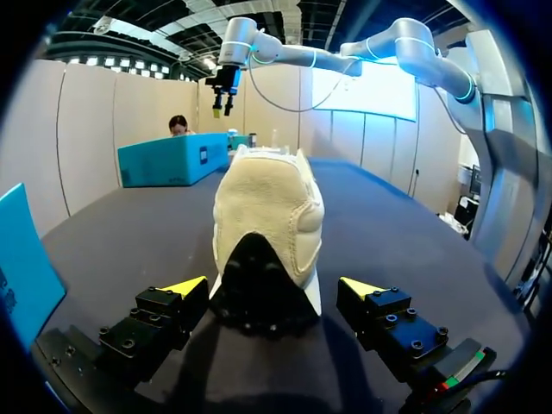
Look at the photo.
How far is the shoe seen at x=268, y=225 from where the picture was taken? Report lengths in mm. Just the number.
89

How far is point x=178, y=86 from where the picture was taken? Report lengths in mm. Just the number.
2039

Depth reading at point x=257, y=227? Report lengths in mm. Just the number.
88

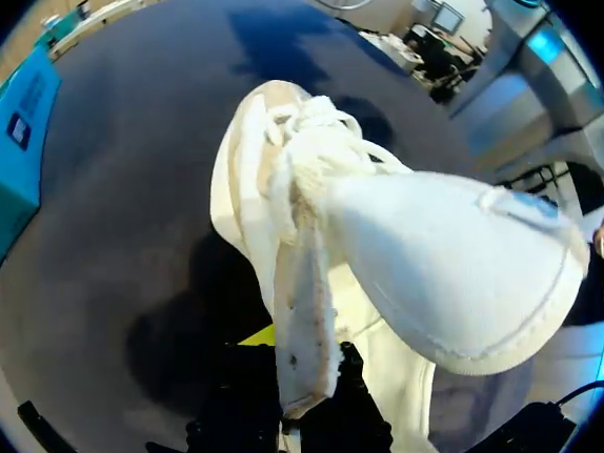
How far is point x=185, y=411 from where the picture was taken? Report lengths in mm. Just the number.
125

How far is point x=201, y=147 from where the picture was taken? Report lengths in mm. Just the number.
194

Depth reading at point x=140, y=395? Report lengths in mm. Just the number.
117

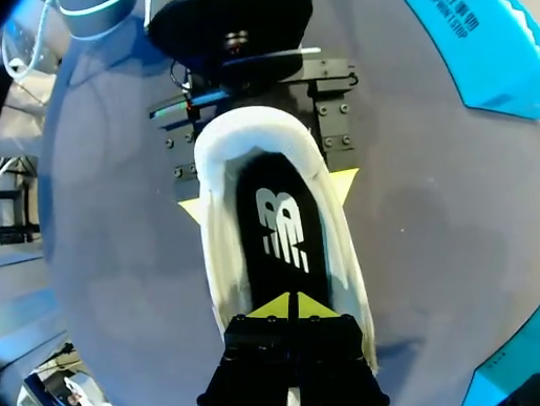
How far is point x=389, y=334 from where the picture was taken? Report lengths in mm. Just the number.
173

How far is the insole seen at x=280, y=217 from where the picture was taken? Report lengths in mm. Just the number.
148

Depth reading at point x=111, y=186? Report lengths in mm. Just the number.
196

